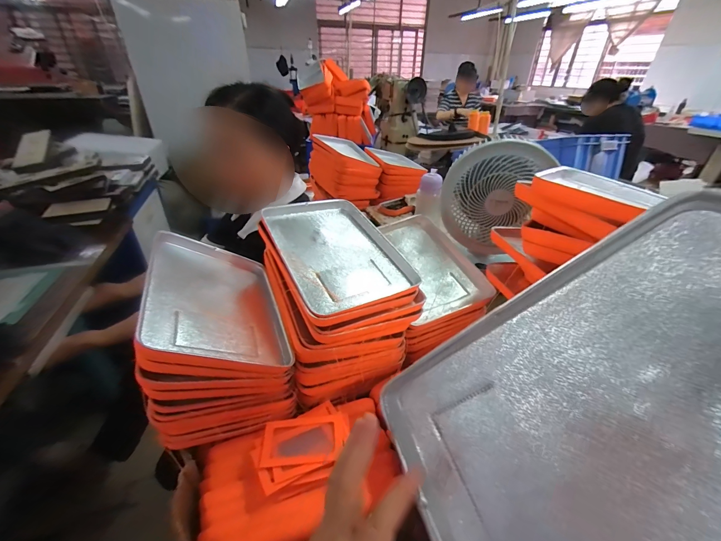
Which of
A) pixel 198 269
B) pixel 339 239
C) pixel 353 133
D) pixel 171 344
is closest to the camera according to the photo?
pixel 171 344

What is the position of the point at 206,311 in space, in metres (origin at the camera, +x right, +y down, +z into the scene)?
(-0.211, 0.056, 0.429)

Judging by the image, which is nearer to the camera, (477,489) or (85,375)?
(477,489)

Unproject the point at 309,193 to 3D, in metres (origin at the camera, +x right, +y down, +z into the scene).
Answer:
(-0.209, -0.314, 1.284)

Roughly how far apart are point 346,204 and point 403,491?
1.627 ft

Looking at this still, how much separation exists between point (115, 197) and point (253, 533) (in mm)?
1130

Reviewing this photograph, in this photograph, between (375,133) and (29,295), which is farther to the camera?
(375,133)

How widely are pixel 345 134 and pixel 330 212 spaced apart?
63.28 inches

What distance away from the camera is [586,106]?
1.92m

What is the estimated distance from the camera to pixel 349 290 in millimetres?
467

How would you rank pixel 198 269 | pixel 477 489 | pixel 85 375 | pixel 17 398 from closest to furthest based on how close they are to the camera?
1. pixel 477 489
2. pixel 198 269
3. pixel 17 398
4. pixel 85 375

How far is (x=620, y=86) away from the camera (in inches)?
69.33

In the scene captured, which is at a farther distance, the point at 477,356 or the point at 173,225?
the point at 173,225

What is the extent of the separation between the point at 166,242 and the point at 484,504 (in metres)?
0.49

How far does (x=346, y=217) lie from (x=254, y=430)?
384 millimetres

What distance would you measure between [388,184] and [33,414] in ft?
4.35

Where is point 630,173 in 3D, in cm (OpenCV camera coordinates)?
(158.3, -57.0, 183.9)

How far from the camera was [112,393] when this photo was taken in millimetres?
1101

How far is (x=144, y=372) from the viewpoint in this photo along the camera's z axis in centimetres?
32.0

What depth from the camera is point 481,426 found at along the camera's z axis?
23.6cm

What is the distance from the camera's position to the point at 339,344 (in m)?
0.42

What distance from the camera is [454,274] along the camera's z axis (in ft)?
1.99

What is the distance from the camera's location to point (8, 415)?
89.4cm
